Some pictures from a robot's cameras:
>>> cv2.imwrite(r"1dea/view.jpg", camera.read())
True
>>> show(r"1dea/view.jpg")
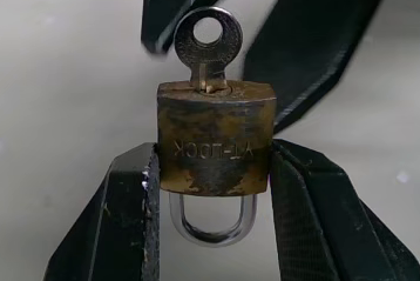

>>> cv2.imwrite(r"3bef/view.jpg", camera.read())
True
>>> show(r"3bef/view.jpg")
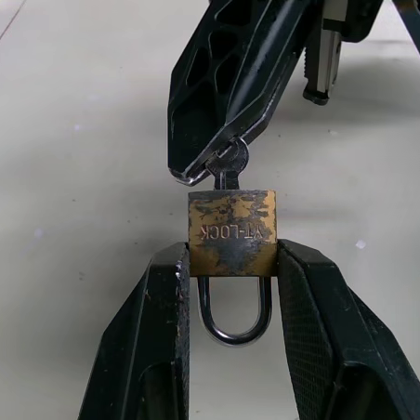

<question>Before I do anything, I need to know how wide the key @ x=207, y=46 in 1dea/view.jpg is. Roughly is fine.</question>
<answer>13 millimetres</answer>
